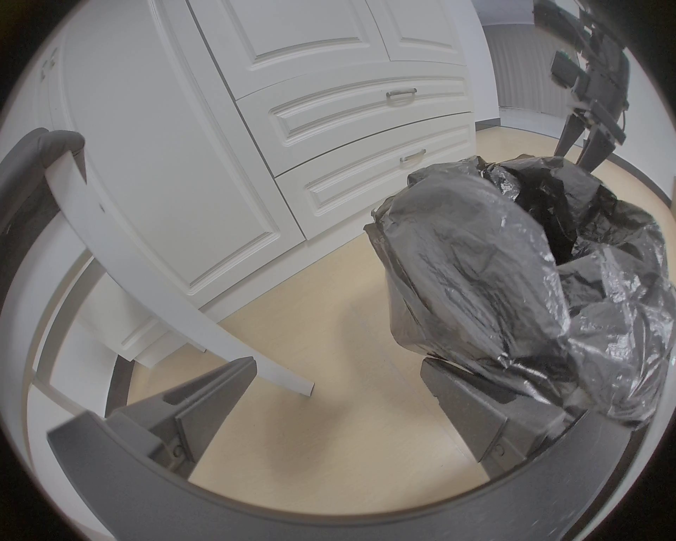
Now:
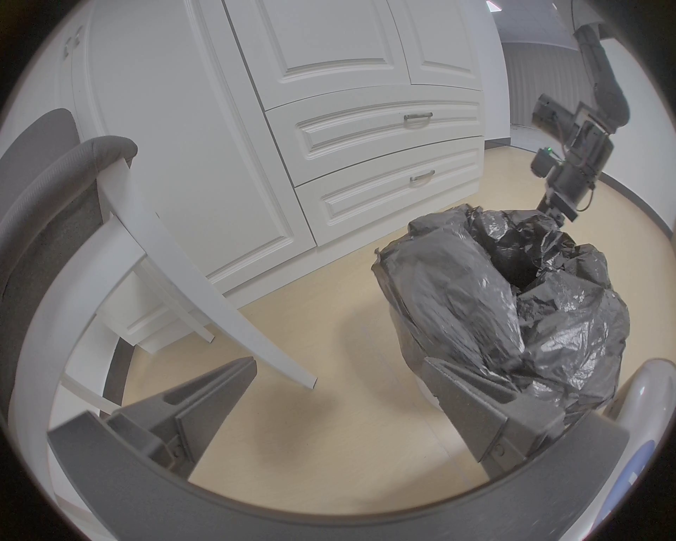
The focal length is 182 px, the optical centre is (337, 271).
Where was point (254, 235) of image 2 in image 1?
[237, 234]
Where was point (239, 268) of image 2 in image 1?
[225, 271]
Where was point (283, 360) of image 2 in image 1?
[269, 368]
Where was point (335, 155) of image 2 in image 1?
[315, 139]
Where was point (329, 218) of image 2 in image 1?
[315, 208]
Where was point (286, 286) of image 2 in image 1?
[278, 285]
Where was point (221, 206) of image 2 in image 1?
[199, 205]
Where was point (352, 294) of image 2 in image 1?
[348, 288]
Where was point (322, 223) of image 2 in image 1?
[309, 214]
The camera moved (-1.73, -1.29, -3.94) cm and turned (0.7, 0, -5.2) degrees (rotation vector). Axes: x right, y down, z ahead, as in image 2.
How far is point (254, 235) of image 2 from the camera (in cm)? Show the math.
Same point in image 1: (237, 234)
Lens distortion: too large to triangulate
Depth by eye ≈ 43.2 cm
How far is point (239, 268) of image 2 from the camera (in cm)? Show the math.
Same point in image 1: (225, 271)
Lens distortion: too large to triangulate
Depth by eye ≈ 46.1 cm
